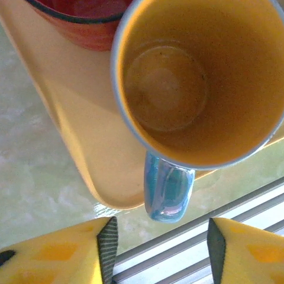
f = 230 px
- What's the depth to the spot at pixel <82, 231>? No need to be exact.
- 79 mm
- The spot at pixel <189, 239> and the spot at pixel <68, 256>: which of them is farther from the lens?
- The spot at pixel <189, 239>
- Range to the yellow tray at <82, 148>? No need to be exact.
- 212 mm
